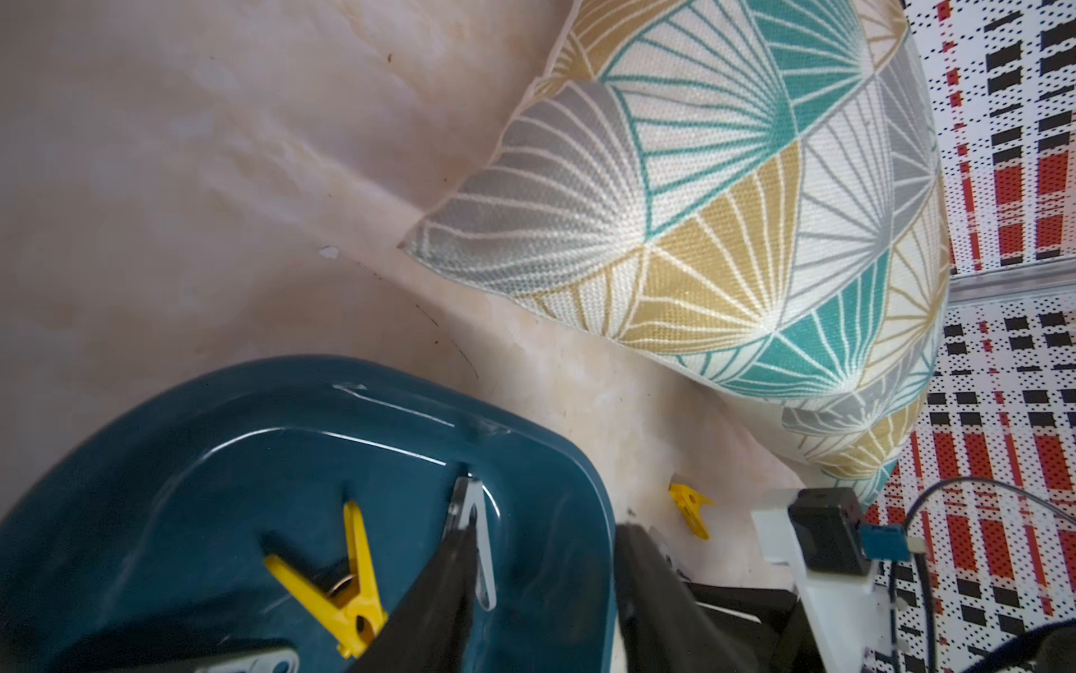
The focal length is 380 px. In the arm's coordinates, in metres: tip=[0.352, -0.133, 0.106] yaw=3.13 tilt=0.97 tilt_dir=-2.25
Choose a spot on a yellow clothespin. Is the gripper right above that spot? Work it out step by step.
Yellow clothespin: pixel (338, 611)
Where the gripper would land: (403, 500)
Error right in the picture ≈ -0.023 m
Error up in the picture ≈ -0.030 m
Picture right, in the arm's axes = (cos(yaw), sin(yaw)) = (cos(3.13), sin(3.13)) = (-1.000, 0.012)
Picture up, in the arm's axes = (-sin(yaw), cos(yaw)) = (-0.012, -1.000)
Move = error right × picture right + error up × picture up = -0.023 × (-1.000, 0.012) + (-0.030) × (-0.012, -1.000) = (0.023, 0.030) m
New position = tip + move = (0.352, -0.133) + (0.023, 0.030) = (0.375, -0.103) m
Length of the move = √(0.023² + 0.030²) = 0.038 m
Lined up (within 0.02 m)? 0.038 ≥ 0.02, so no
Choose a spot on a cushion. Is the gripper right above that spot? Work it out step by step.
Cushion: pixel (704, 206)
Where the gripper would land: (403, 500)
Error right in the picture ≈ 0.046 m
Error up in the picture ≈ 0.095 m
Picture right, in the arm's axes = (cos(yaw), sin(yaw)) = (cos(3.13), sin(3.13)) = (-1.000, 0.012)
Picture up, in the arm's axes = (-sin(yaw), cos(yaw)) = (-0.012, -1.000)
Move = error right × picture right + error up × picture up = 0.046 × (-1.000, 0.012) + 0.095 × (-0.012, -1.000) = (-0.047, -0.094) m
New position = tip + move = (0.352, -0.133) + (-0.047, -0.094) = (0.305, -0.227) m
Length of the move = √((-0.047)² + (-0.094)²) = 0.105 m
Lined up (within 0.02 m)? 0.105 ≥ 0.02, so no
